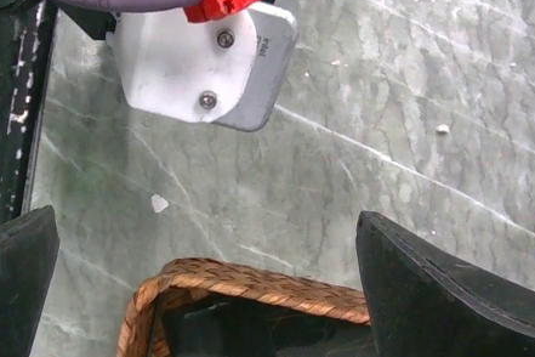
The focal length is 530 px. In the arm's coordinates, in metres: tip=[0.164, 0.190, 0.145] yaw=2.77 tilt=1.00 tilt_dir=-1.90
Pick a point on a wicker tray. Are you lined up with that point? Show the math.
Wicker tray: at (193, 277)
Where the gripper would land, going straight down: (228, 226)
Offset right in the picture ~ -0.009 m
Offset up in the picture ~ -0.021 m
Picture right, in the arm's axes = (cos(yaw), sin(yaw)) = (cos(2.77), sin(2.77)) = (-0.932, 0.363)
Picture up, in the arm's axes = (-sin(yaw), cos(yaw)) = (-0.363, -0.932)
Move = offset right * picture right + offset up * picture up = -0.009 * (-0.932, 0.363) + (-0.021) * (-0.363, -0.932) = (0.016, 0.016) m
Goal = tip + move = (0.164, 0.190) + (0.016, 0.016) = (0.180, 0.206) m
Length of the move = sqrt(0.016**2 + 0.016**2) = 0.023 m
Lined up (within 0.02 m)? 0.023 >= 0.02, so no
